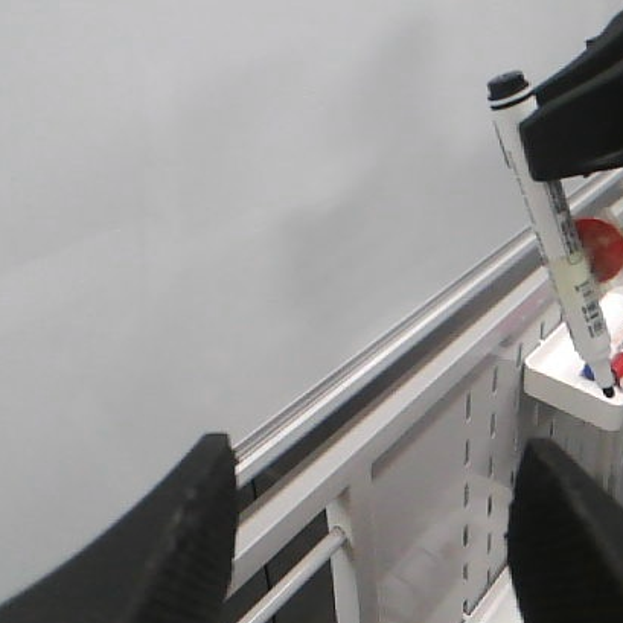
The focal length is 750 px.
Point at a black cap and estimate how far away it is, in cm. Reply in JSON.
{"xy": [506, 84], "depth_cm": 25.0}
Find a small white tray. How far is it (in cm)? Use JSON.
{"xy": [553, 366], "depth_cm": 61.8}
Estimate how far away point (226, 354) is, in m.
0.315
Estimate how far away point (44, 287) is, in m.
0.239
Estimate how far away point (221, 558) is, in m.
0.101
